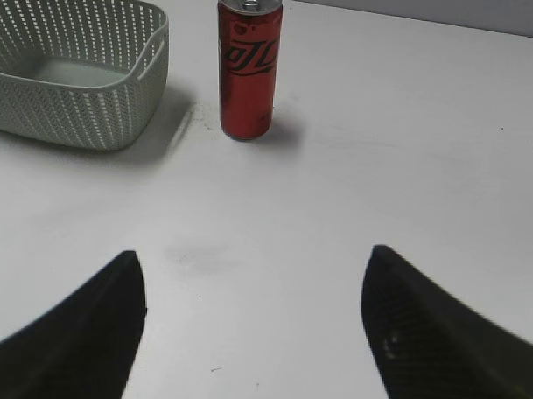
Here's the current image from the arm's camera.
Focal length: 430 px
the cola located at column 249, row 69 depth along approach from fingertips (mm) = 290
